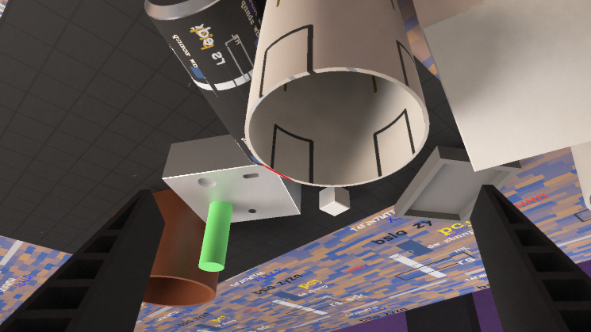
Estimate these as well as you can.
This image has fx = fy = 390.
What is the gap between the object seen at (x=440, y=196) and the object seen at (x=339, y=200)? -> about 6 centimeters
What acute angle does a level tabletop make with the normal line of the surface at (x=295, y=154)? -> about 0°
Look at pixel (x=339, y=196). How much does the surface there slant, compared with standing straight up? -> about 0°
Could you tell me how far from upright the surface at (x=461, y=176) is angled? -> about 90°
